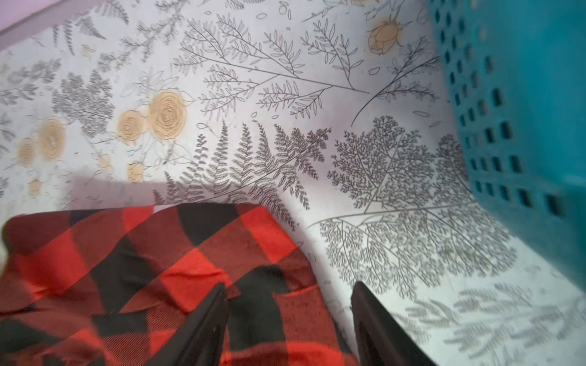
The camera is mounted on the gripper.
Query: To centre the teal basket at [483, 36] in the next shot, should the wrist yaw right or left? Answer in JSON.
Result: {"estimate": "right"}
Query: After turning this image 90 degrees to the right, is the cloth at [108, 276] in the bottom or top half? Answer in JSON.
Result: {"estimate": "top"}
